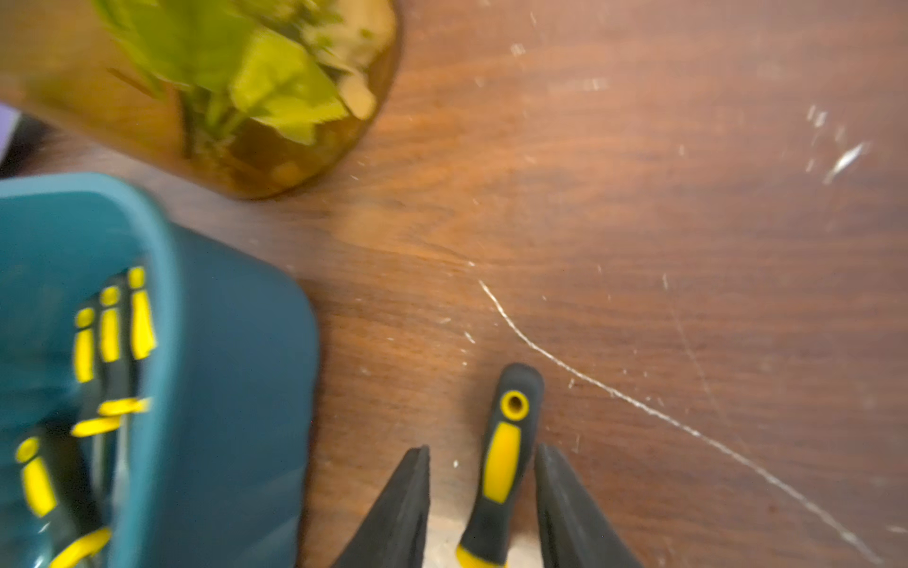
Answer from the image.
- In the image from the wrist camera, what shift lines the gripper up on the storage box at <235, 394>?
- left by 2.6 inches, up by 0.8 inches
